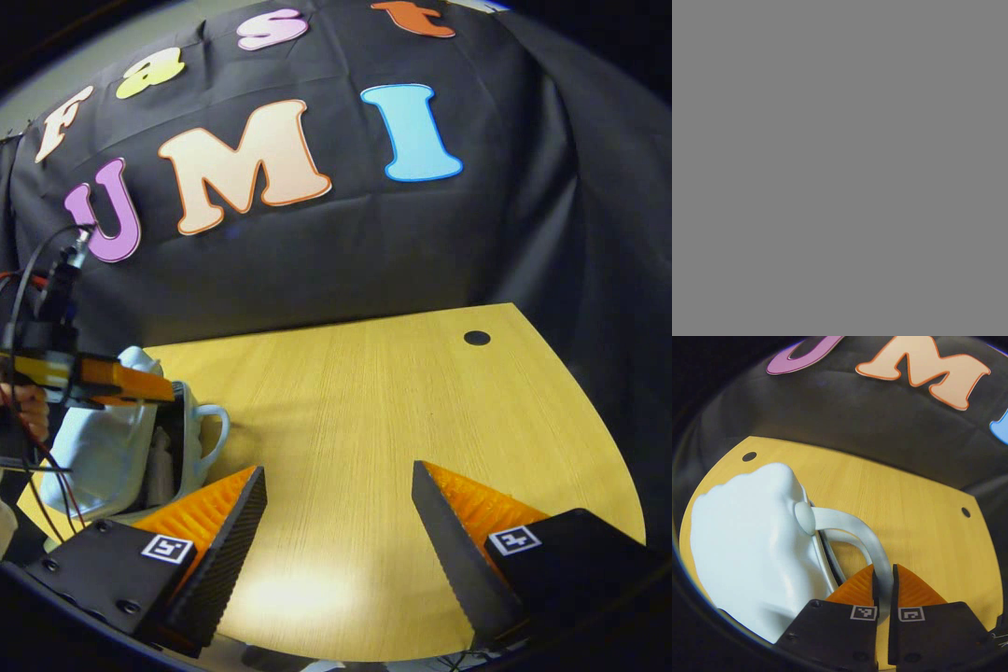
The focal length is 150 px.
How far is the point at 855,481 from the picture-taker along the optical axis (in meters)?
0.467

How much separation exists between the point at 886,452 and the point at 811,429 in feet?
0.884

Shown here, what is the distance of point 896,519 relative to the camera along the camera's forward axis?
1.343 feet

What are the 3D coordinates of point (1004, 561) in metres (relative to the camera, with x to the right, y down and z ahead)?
(0.767, 0.342, 0.334)

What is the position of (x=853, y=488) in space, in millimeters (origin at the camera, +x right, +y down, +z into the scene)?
(39, -52, 449)

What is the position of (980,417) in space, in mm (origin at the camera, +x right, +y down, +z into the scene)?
(387, -323, 225)

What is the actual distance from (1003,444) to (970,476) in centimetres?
22.9

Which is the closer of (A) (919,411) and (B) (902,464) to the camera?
(A) (919,411)

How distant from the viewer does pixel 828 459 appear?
495 millimetres

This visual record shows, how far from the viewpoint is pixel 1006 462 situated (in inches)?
11.73

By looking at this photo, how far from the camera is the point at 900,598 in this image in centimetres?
7.2

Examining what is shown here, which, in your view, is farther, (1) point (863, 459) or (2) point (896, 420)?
(1) point (863, 459)

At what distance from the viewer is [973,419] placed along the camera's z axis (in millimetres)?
242

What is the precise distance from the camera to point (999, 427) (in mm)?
210

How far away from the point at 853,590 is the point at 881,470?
49.4cm

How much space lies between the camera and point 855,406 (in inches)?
13.35

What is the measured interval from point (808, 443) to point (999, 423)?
2.231 feet

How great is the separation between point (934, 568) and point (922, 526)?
15.6 centimetres

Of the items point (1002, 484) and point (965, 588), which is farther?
point (1002, 484)

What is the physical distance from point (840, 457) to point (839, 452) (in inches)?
1.04

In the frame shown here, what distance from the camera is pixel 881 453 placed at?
0.467 meters
